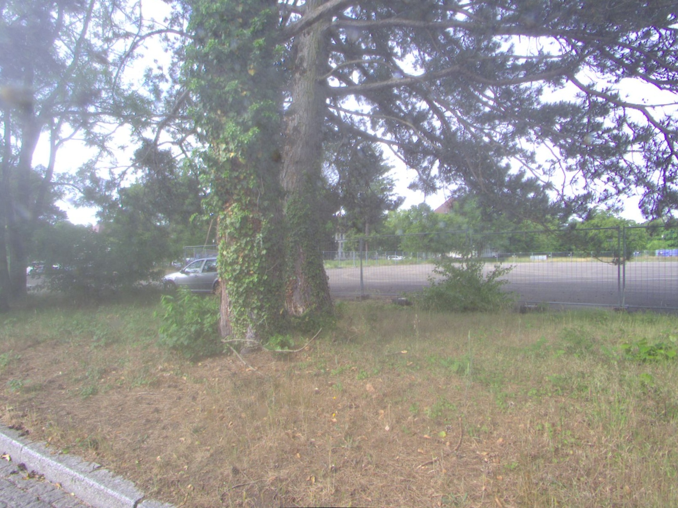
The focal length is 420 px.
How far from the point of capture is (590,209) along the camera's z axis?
8.49m

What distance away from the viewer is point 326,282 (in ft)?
23.6

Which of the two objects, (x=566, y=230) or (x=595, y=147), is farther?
(x=566, y=230)

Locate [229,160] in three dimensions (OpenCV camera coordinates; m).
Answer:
(-1.22, -1.00, 4.62)

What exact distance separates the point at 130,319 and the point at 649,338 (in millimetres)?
7775

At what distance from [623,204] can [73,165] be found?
50.1 ft

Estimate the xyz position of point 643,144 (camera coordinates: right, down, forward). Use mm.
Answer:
(5229, -1799, 7383)

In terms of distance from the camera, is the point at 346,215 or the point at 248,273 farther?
the point at 346,215

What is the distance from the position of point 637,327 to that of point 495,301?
3.06m

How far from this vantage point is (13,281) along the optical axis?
36.1 feet

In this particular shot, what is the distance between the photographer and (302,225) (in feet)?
23.3

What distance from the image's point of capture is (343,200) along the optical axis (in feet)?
46.6

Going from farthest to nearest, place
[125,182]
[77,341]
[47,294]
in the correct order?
1. [47,294]
2. [125,182]
3. [77,341]

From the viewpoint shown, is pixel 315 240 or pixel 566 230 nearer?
pixel 315 240

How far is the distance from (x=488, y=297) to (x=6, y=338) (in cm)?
893

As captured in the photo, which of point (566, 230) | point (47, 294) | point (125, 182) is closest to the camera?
point (566, 230)

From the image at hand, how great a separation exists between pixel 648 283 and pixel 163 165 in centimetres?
2094

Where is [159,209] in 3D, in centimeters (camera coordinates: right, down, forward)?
(-534, -127, 1223)

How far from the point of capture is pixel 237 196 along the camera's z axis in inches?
183

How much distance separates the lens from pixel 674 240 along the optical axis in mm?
9592

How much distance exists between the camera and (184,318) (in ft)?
16.3

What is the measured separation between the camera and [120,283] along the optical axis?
11.6m

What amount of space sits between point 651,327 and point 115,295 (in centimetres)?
1296
